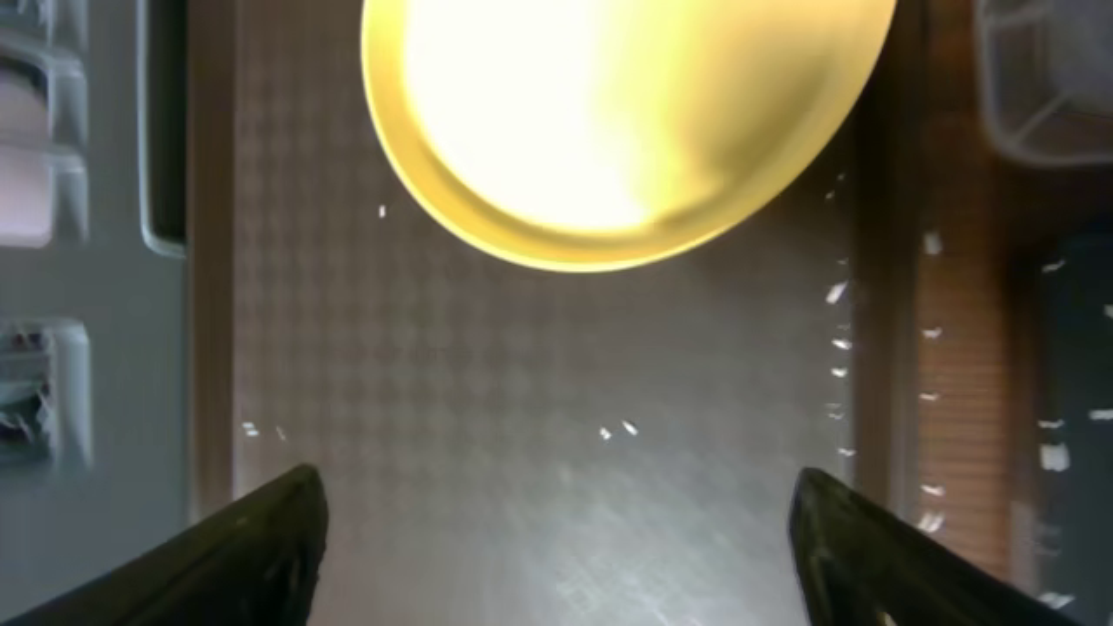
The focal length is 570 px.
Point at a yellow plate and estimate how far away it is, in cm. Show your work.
Pixel: (597, 124)
Edge pixels: (379, 135), (830, 135)
Size in pixels = 830 - 379 = 451 px
True size ~ 16.0 cm
Distance from the camera = focal length * true size / size in pixels = 570 * 16.0 / 451 = 20.2 cm
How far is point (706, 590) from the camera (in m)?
0.198
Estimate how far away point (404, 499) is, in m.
0.242
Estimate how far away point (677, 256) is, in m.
0.199
